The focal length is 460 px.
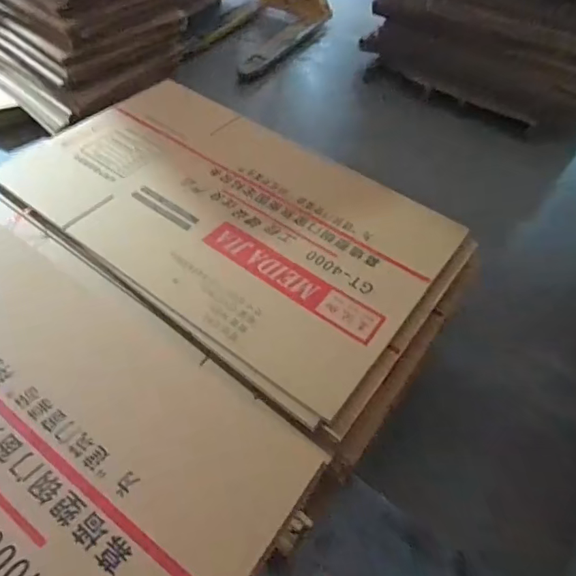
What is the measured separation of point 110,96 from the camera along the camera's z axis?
235.2cm

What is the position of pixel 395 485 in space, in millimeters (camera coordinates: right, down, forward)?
(348, 654, 1572)

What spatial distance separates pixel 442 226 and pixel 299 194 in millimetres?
480

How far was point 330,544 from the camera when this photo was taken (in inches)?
54.89

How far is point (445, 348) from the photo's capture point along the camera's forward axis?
1596mm

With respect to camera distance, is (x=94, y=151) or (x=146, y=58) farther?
(x=146, y=58)

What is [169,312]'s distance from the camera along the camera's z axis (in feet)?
4.02

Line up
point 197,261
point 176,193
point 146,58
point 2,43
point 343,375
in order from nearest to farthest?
point 343,375
point 197,261
point 176,193
point 2,43
point 146,58

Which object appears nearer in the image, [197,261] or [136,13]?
[197,261]

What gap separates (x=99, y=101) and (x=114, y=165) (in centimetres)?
99.4

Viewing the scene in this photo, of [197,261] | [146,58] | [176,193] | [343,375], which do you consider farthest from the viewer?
[146,58]

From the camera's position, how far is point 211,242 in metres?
1.39

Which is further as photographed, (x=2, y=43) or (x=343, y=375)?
(x=2, y=43)

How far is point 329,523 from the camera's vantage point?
4.698ft

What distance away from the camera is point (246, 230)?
149.9 centimetres

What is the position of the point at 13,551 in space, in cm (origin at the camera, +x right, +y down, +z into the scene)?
(-41.0, 39.5, 62.6)

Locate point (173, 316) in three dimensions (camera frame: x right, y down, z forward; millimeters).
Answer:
(-312, 78, 1222)

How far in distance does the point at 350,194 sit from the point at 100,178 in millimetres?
851

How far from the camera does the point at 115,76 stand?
232.6 cm

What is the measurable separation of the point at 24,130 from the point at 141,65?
723mm

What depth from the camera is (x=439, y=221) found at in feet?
5.30

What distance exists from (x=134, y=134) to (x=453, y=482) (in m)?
1.63

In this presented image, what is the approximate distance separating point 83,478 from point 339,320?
799 millimetres
